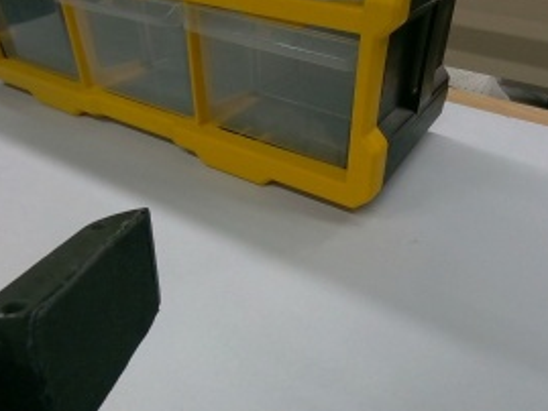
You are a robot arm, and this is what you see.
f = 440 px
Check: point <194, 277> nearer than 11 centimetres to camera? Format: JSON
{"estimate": false}
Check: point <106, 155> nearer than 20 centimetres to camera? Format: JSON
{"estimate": false}
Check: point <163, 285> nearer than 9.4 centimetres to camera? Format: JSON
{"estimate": false}
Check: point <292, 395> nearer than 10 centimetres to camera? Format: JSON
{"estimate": false}
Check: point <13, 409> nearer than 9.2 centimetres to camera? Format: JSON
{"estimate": true}
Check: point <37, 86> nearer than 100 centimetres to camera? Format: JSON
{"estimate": true}
